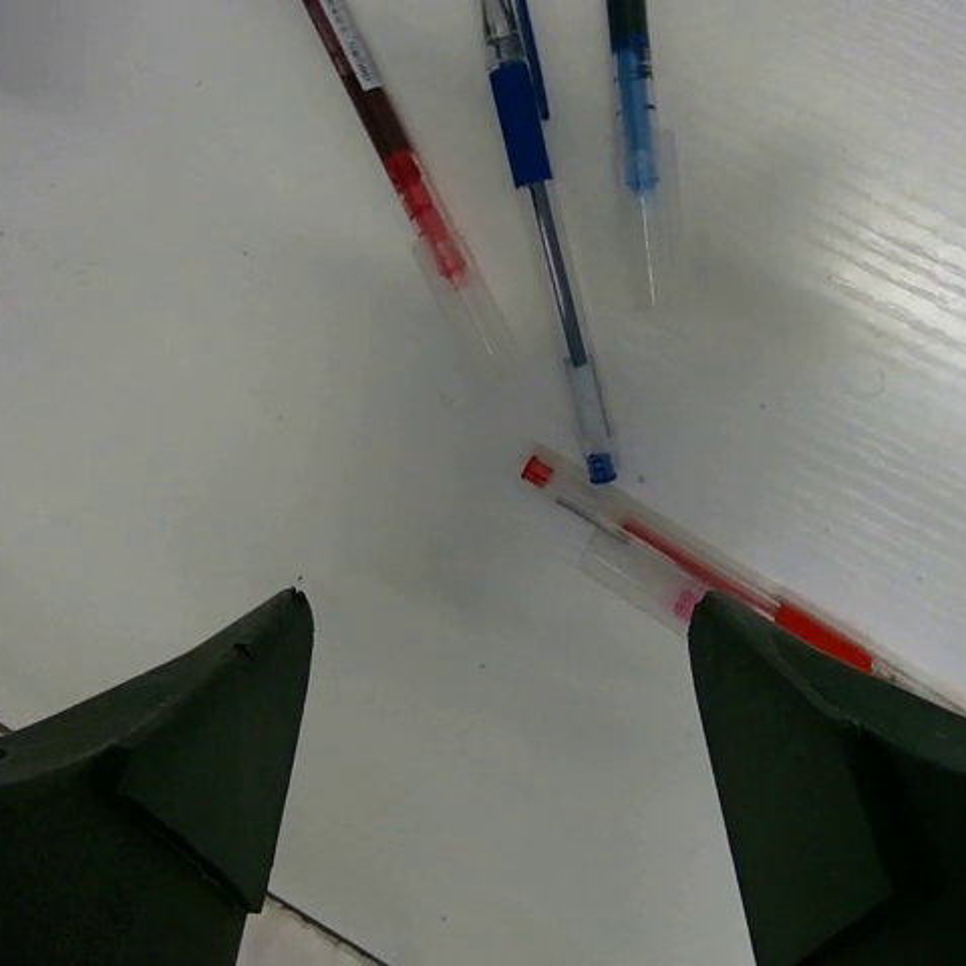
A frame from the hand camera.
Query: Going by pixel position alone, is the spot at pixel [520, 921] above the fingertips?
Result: No.
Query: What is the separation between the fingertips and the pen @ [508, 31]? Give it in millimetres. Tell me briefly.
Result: Around 146 millimeters, I'd say.
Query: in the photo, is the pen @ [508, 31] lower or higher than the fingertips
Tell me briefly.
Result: The pen @ [508, 31] is higher in the photo.
